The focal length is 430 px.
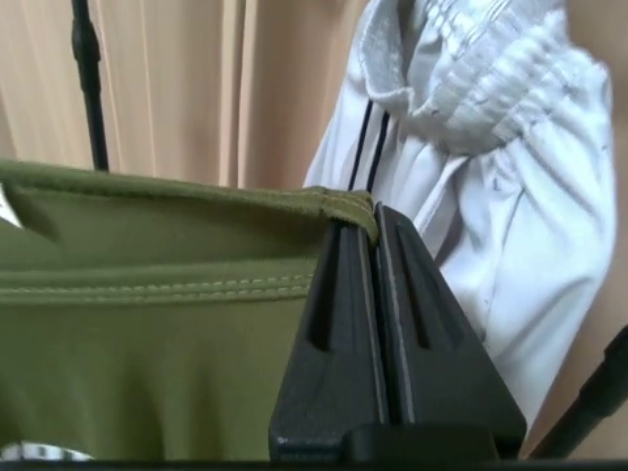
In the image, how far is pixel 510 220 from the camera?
0.602 feet

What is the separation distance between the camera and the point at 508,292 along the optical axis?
6.98 inches

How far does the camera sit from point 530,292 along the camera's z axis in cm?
16.8

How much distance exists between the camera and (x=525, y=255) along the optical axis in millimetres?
174

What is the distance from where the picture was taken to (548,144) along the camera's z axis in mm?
170

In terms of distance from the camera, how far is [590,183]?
0.513ft

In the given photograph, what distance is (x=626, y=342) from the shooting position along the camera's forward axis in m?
0.276

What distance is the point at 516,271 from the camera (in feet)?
0.576
